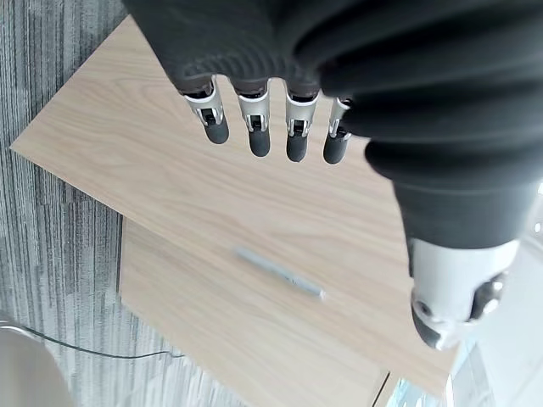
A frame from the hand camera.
Q: is the surface at <405, 277> further away than 66 cm from cam
True or false?
A: False.
Q: I'd like to know the distance between the surface at <405, 277> and the surface at <483, 297>. A rough figure will do.
A: 30 cm.
Q: Has the surface at <329, 154> got more than 10 cm of space between it and the camera? True or false?
A: True.
Q: Camera distance of the surface at <17, 41>? A rough figure will do.
A: 51 cm.
Q: Need depth of the surface at <37, 252> from the camera. A rough figure will do.
A: 67 cm.
Q: As seen in the photo, which lies farther from the camera: the surface at <482, 227> or the surface at <483, 297>?
A: The surface at <483, 297>.
Q: The surface at <476, 316> to the surface at <329, 154>, how far? A rough figure will do.
A: 14 cm.
